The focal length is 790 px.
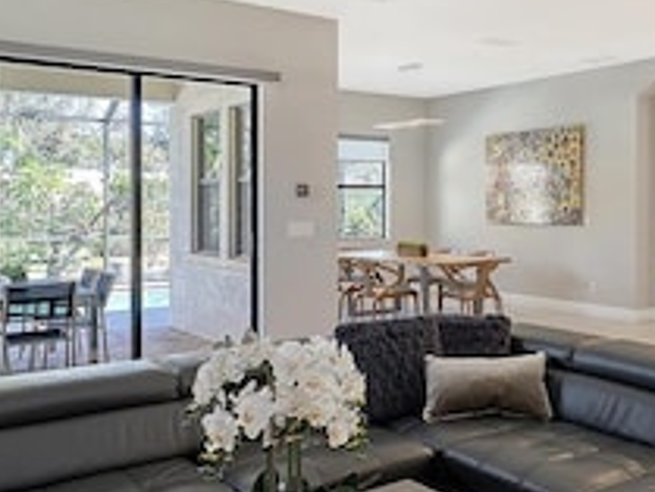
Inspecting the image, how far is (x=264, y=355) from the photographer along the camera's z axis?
2.04 meters

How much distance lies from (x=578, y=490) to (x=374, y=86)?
8.29 metres

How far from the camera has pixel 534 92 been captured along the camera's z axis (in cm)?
932

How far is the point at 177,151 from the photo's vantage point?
6623mm

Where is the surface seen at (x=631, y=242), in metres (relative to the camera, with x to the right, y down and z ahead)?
(3.26, -0.03, 7.99)

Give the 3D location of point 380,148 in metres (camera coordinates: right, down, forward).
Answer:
(0.83, -1.34, 11.01)

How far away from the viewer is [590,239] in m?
8.57

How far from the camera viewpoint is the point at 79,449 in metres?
3.16

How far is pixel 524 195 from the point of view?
9.43 metres

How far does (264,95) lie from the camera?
21.1 ft

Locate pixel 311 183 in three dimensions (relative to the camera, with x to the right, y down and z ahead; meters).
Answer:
(-0.04, -0.51, 6.57)

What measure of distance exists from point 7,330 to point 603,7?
4.69 m

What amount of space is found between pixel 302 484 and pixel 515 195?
26.2 ft

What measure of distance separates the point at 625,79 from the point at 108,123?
5053 mm

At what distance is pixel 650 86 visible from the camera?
25.5 ft

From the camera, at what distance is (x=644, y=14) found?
5.85 m

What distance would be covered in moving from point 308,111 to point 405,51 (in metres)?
1.80
